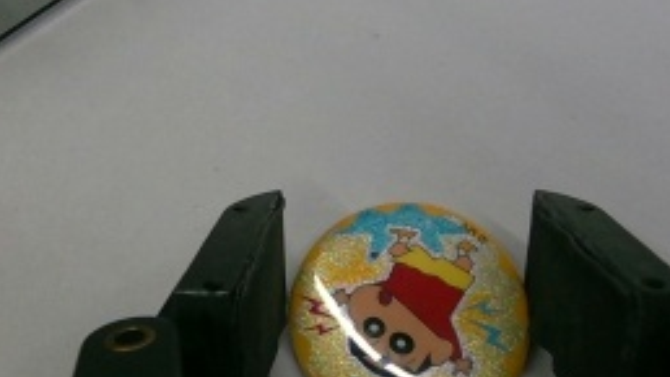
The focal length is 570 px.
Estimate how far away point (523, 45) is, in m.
0.138
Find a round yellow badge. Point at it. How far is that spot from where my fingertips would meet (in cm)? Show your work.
Where the fingertips would meet: at (404, 232), depth ≈ 11.2 cm
Round yellow badge: at (409, 315), depth ≈ 10.2 cm
Ahead = object depth − fingertip depth = 10.2 − 11.2 = -1.0 cm
Right of the fingertips ≈ 0.0 cm
Down from the fingertips ≈ 1.4 cm
Straight-line distance = √(ahead² + right² + down²) = √((-1.0)² + 0.0² + 1.4²) = 1.7 cm
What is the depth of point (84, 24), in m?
0.143
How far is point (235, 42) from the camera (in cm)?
13.9
